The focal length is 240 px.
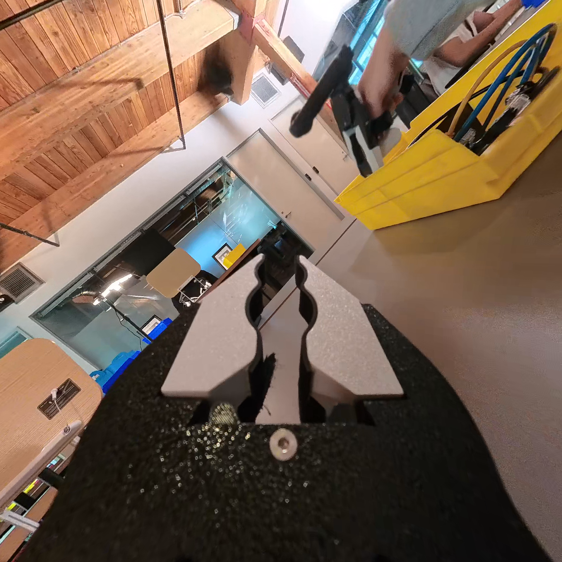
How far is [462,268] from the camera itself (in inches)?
8.35

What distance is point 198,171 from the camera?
13.205 feet

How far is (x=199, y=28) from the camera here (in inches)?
112.59

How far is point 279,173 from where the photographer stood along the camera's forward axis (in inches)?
177.11

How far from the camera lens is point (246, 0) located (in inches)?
113.63

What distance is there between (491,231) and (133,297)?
4.30m

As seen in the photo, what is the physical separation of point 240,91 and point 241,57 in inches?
20.59

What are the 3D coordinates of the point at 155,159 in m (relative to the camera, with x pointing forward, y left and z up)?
(3.833, 2.044, 1.972)

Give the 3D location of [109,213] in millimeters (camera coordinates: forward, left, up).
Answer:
(3588, 2613, 1022)

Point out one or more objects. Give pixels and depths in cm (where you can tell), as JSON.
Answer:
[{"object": "grey sleeve", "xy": [426, 27], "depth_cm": 27.3}, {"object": "yellow bin", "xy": [426, 188], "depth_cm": 29.6}, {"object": "brown table", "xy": [456, 304], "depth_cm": 18.8}, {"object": "blue cords", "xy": [501, 76]}]

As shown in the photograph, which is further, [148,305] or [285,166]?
[285,166]

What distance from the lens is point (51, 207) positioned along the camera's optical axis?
3.31 metres

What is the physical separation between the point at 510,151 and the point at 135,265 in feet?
6.00

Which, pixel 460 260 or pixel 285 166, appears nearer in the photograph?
pixel 460 260

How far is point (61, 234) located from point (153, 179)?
153.1cm

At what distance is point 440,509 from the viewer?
41 mm

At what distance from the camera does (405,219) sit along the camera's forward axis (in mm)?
383
